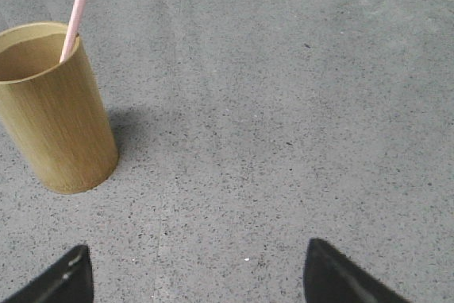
Give your best guess for how wide the bamboo cup is. In cm, please. 7.8
Determine the length of the bamboo cup. In cm, please. 14.5
